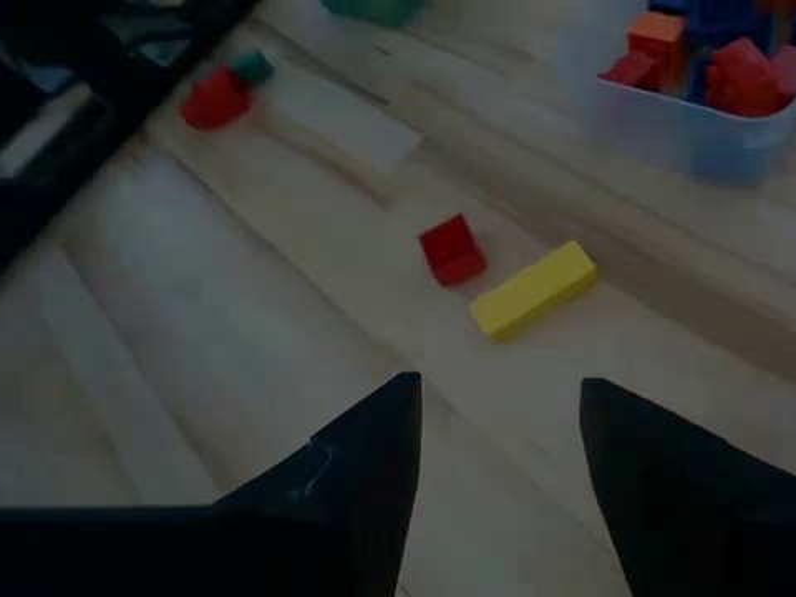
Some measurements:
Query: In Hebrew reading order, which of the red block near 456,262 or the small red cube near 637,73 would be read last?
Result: The red block.
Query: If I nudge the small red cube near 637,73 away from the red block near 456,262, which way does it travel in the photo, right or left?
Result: Right.
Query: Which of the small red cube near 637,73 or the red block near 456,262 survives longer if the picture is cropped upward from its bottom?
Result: The small red cube.
